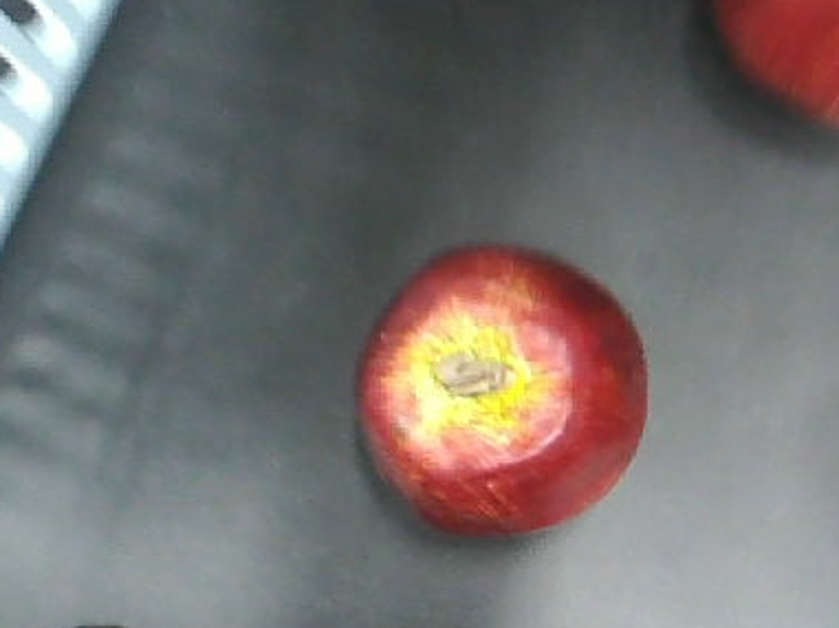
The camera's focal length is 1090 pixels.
Find the true width of the red apple near (503, 373). Tell me briefly.
Answer:
Around 73 mm across.
